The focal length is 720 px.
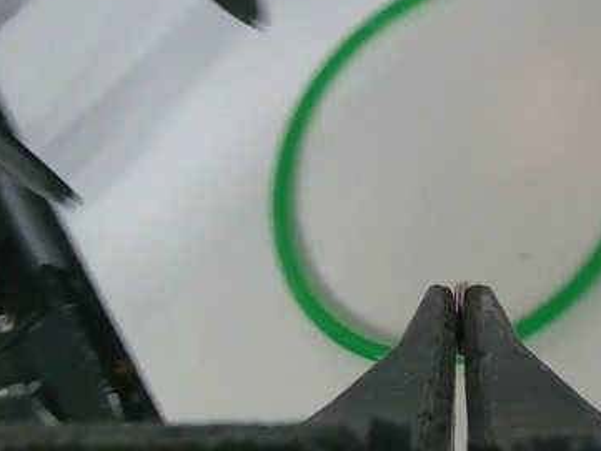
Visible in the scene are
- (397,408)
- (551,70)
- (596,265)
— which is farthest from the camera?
(551,70)

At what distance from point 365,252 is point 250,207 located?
4.29 inches

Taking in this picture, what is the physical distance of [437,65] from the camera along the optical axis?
0.520m

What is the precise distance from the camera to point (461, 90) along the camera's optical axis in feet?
1.644

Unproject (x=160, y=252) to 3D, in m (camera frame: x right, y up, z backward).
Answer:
(-0.104, -0.020, -0.597)

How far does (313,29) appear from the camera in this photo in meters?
0.595

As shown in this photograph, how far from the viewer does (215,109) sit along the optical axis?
0.619 metres

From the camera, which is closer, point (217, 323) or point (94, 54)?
point (217, 323)

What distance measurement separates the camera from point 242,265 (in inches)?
21.67

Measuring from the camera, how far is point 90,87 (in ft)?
2.330

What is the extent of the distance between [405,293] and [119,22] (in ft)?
1.372

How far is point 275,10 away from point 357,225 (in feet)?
0.734

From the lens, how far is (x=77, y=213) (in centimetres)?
65.9

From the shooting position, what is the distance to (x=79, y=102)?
710mm

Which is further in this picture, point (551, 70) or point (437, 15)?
point (437, 15)

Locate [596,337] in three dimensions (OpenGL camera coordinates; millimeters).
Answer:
(173, -66, -397)

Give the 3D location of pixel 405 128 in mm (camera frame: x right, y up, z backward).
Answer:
(76, 70, -515)

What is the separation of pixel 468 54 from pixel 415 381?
45.5cm

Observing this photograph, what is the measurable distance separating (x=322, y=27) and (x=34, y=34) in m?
0.339

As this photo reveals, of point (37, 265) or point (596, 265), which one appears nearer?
point (596, 265)

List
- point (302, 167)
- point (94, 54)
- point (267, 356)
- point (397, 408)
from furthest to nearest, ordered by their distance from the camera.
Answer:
point (94, 54) → point (302, 167) → point (267, 356) → point (397, 408)

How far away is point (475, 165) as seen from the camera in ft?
1.561

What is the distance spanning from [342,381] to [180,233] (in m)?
0.191
